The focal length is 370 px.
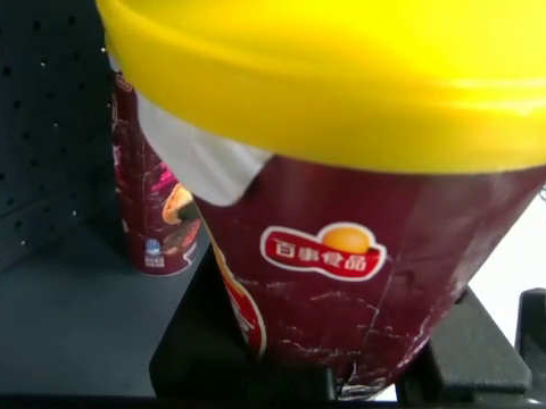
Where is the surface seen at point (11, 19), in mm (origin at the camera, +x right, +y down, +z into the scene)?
(-162, -115, 239)

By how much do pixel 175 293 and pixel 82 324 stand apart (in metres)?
0.078

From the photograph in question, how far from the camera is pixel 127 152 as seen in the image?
265 millimetres

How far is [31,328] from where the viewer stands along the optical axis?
29.3cm

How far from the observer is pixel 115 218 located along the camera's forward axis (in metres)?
0.391

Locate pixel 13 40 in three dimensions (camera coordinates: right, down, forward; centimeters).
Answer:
(-16.5, -10.5, 24.5)

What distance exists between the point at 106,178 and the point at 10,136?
0.345ft

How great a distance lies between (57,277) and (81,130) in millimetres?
129

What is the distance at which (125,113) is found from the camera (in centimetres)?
24.3

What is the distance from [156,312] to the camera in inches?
12.87

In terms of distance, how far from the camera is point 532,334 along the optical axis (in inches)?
20.70

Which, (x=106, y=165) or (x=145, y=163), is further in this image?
(x=106, y=165)

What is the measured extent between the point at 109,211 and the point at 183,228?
0.116 metres

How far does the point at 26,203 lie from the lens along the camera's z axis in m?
0.311

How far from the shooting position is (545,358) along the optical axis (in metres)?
0.495

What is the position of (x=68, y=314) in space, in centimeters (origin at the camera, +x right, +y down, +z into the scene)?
(-16.5, 8.9, 30.8)

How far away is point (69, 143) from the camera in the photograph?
318mm

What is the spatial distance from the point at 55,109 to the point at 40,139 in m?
0.025

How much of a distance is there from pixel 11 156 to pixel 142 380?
192mm

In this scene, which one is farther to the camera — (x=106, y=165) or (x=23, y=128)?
(x=106, y=165)
